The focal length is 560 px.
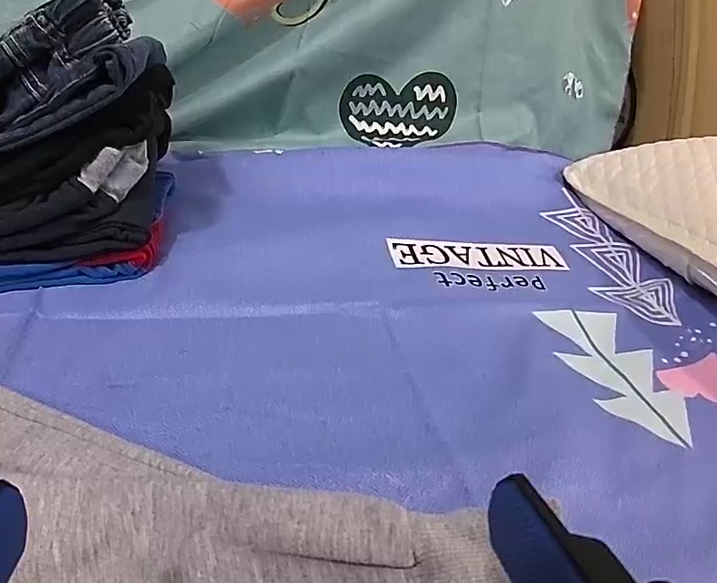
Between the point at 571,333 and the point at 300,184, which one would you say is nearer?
the point at 571,333

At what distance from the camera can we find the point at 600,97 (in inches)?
28.05

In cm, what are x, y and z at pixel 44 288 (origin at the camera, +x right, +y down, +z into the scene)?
(-22.7, -0.4, 36.0)

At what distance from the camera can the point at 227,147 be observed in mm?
589

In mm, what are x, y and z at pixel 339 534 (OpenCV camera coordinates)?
(-4, 75, 161)

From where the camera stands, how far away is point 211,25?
53.2 centimetres

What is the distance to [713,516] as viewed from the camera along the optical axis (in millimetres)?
239

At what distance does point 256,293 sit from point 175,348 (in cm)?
8.1

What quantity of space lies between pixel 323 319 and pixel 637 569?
0.824ft

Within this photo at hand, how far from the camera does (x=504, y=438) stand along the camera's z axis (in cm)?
28.9

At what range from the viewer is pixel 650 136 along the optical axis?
2.791ft

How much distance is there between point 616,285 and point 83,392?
1.473 ft

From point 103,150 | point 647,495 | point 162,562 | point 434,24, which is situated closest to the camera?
point 162,562

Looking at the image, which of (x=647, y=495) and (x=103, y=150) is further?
(x=103, y=150)

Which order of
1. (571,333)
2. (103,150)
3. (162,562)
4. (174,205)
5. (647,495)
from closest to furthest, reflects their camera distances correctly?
(162,562)
(647,495)
(103,150)
(571,333)
(174,205)

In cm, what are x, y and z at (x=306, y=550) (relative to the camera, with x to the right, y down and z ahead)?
(-1.4, 8.1, 16.1)

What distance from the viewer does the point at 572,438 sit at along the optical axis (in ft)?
0.970

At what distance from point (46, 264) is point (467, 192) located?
404 mm

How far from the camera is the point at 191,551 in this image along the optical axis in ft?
0.528

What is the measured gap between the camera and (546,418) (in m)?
0.311

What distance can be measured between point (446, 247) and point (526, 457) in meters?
0.242

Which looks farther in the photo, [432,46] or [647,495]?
[432,46]

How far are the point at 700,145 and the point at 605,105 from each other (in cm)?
23.4
